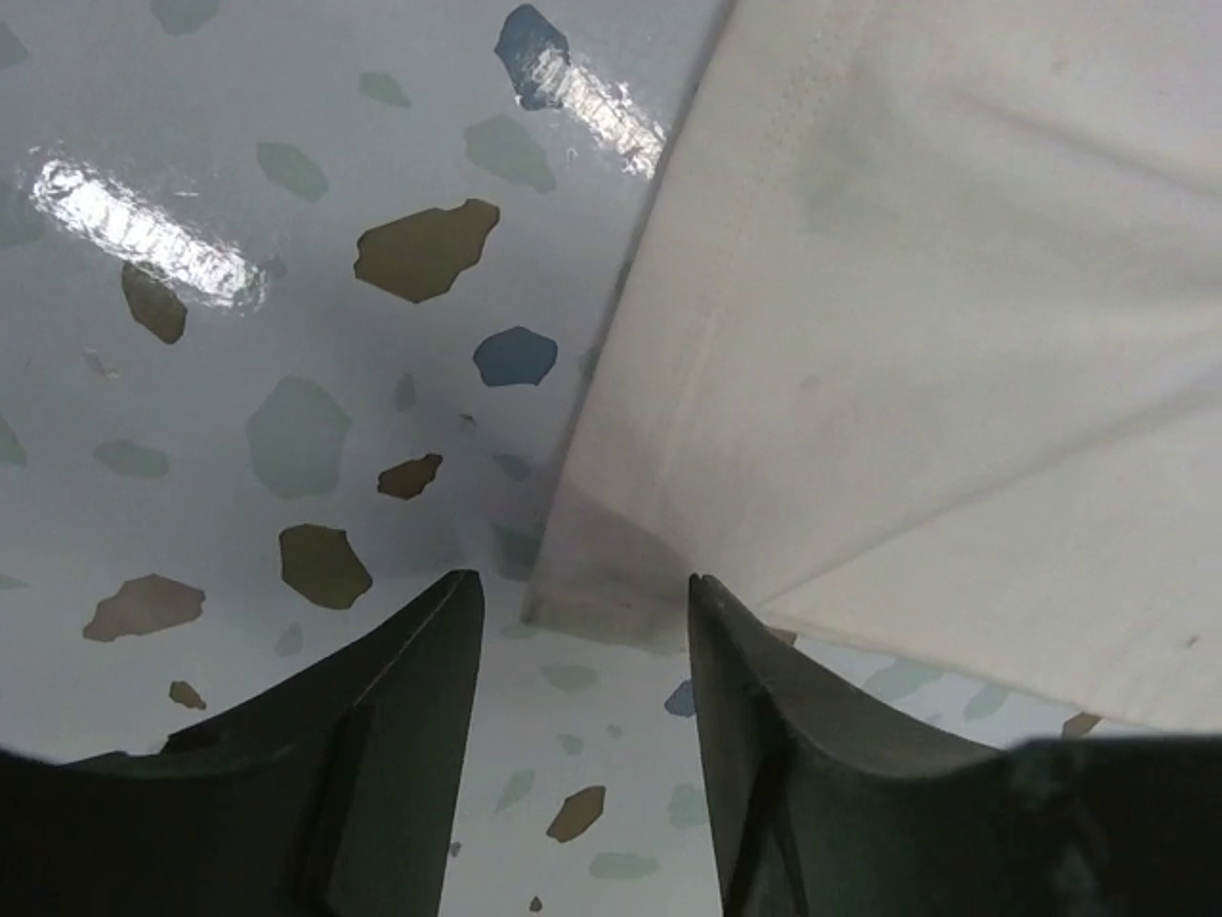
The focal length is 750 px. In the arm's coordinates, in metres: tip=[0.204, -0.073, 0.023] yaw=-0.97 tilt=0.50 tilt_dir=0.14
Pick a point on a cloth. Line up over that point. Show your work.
Cloth: pixel (905, 396)
Where the gripper would land: (567, 549)
Offset right in the image ≈ 0.078 m
Offset up in the image ≈ 0.029 m
Image right, in the arm's axes = (cos(yaw), sin(yaw)) = (cos(-0.97), sin(-0.97)) = (0.565, -0.825)
Image up, in the arm's axes = (-sin(yaw), cos(yaw)) = (0.825, 0.565)
Move = offset right × image right + offset up × image up = 0.078 × (0.565, -0.825) + 0.029 × (0.825, 0.565) = (0.068, -0.048) m
New position = tip + move = (0.204, -0.073) + (0.068, -0.048) = (0.272, -0.121) m
Length of the move = √(0.068² + (-0.048)²) = 0.083 m
Lined up before moving (within 0.02 m)? 0.083 ≥ 0.02, so no
